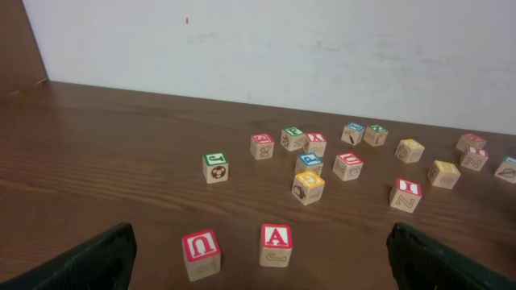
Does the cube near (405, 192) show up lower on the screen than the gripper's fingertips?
No

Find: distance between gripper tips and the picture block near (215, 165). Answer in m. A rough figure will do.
0.27m

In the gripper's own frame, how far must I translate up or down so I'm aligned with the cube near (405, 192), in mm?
Down 136mm

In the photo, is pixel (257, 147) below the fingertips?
No

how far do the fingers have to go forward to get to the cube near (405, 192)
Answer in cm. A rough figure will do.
21cm

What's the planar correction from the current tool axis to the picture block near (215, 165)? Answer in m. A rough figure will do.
Left 0.06m, down 0.11m

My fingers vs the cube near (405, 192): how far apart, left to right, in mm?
Right 193mm

